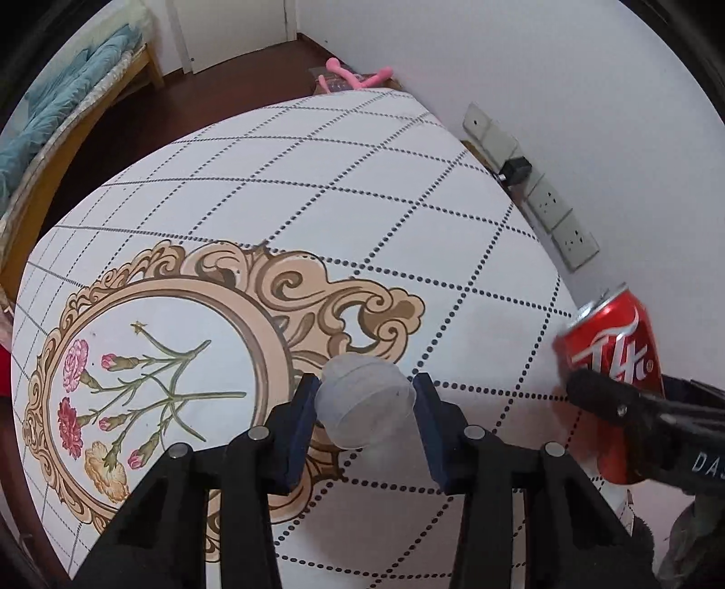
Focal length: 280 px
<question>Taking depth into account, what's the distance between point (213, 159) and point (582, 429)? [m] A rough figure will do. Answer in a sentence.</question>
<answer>A string stretched from point (213, 159) to point (582, 429) would measure 0.35 metres.</answer>
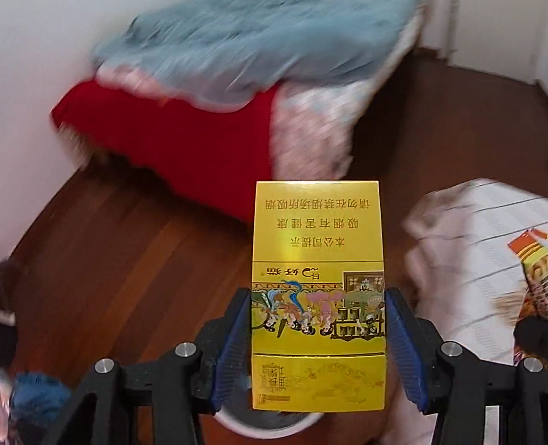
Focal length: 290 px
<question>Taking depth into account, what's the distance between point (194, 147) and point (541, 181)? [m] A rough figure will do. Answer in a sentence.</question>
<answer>A string stretched from point (194, 147) to point (541, 181) would measure 1.47 metres.</answer>
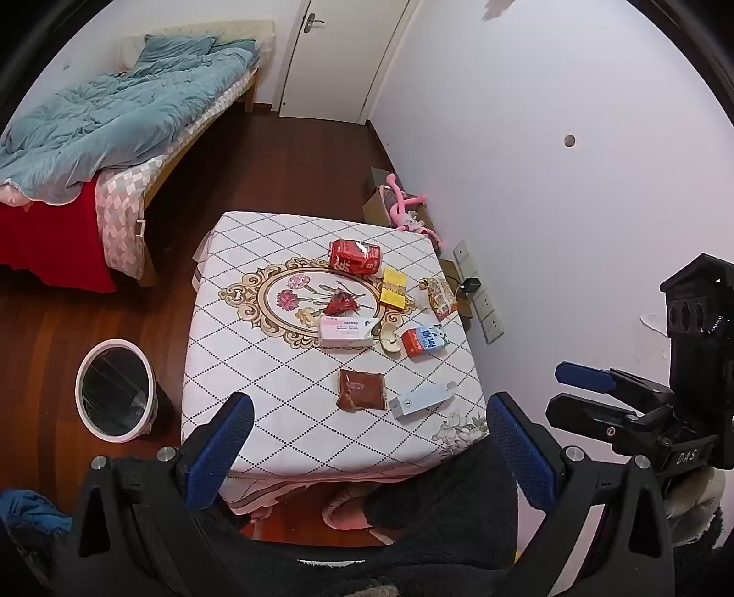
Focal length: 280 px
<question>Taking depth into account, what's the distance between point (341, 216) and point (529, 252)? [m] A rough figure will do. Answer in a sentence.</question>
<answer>A string stretched from point (341, 216) to point (529, 252) would measure 0.95 metres.</answer>
